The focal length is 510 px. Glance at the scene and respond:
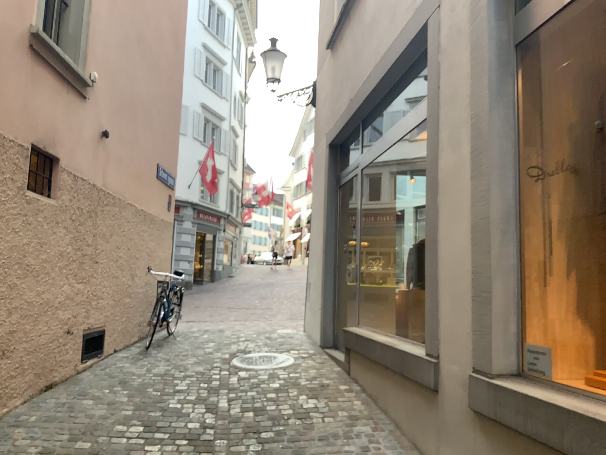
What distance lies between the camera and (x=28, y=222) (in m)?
3.89

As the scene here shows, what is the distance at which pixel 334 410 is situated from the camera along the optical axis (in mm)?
4004

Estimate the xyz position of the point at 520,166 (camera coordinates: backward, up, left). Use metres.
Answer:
(-2.64, 0.32, -1.16)

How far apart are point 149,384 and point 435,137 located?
3252 millimetres

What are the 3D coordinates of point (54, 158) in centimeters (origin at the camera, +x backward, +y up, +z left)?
(-427, 58, 205)

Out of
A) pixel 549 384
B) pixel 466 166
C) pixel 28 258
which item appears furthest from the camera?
pixel 28 258

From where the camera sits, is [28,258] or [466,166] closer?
[466,166]

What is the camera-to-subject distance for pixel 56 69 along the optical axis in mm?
4211

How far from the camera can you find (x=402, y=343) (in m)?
3.78

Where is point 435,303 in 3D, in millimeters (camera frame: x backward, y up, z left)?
(-3195, -475, -865)

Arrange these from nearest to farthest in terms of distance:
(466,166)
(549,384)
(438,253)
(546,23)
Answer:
(549,384), (546,23), (466,166), (438,253)

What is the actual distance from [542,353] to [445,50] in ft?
6.40

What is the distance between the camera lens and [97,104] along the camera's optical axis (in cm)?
495

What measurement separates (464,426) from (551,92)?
1.86m

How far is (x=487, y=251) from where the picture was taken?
8.64 ft

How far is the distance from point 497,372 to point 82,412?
294 cm

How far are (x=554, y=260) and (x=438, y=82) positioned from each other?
1.38m

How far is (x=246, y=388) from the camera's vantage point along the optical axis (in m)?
4.55

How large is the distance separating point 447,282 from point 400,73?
2121 mm

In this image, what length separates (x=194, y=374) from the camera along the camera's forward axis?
4957 mm

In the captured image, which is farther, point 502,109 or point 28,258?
point 28,258

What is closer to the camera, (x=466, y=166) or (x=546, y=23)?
(x=546, y=23)

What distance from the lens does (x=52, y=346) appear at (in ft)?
14.1
